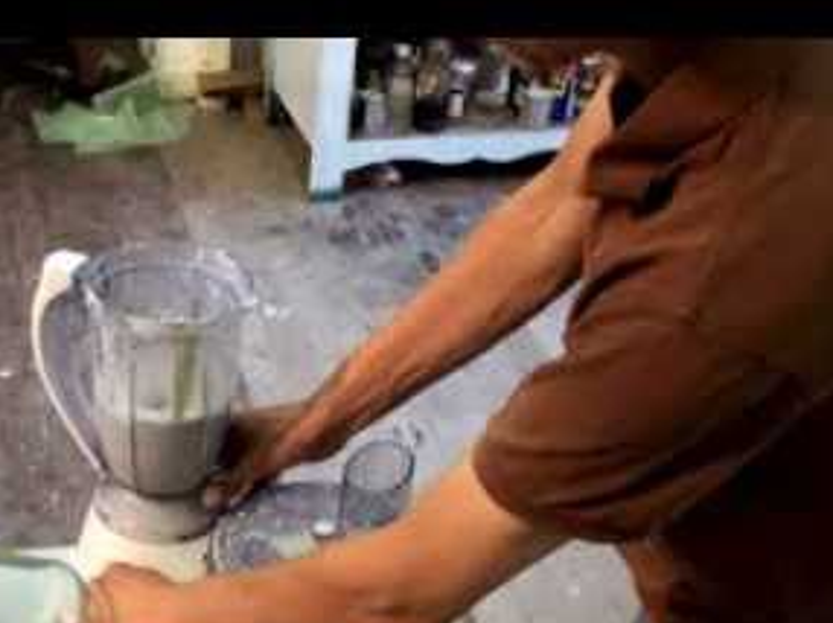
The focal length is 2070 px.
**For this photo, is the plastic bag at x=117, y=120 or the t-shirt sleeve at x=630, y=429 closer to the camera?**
The t-shirt sleeve is nearer the lens.

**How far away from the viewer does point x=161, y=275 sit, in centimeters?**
The camera is 165.0 cm from point x=161, y=275.

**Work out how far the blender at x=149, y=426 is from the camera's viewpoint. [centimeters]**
About 157.3 cm from the camera.

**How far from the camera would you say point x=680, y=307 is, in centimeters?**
It's about 122.4 cm away.

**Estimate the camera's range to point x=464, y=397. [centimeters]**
Looks like 306.7 cm.

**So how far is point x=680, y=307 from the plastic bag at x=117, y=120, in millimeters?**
Straight line: 2790 mm.

